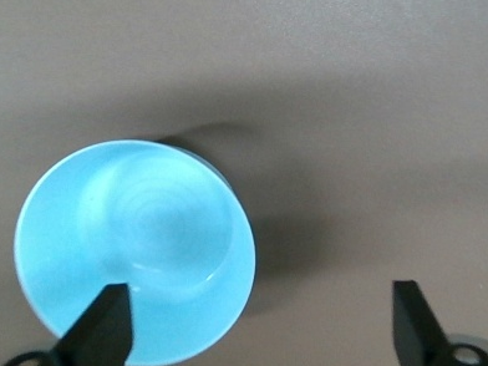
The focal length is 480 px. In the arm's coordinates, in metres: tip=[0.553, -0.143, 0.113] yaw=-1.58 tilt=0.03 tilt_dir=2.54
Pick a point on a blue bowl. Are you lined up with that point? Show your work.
Blue bowl: at (137, 213)
Spot straight below the gripper: (277, 193)
Error right in the picture ≈ -0.081 m
Error up in the picture ≈ -0.009 m
Picture right, in the arm's axes = (cos(yaw), sin(yaw)) = (cos(-1.58), sin(-1.58)) = (-0.009, -1.000)
Picture up, in the arm's axes = (-sin(yaw), cos(yaw)) = (1.000, -0.009)
Move = error right × picture right + error up × picture up = -0.081 × (-0.009, -1.000) + (-0.009) × (1.000, -0.009) = (-0.008, 0.081) m
New position = tip + move = (0.553, -0.143) + (-0.008, 0.081) = (0.545, -0.062) m
Distance to move = √((-0.008)² + 0.081²) = 0.081 m
Lined up (within 0.02 m)? 0.081 ≥ 0.02, so no
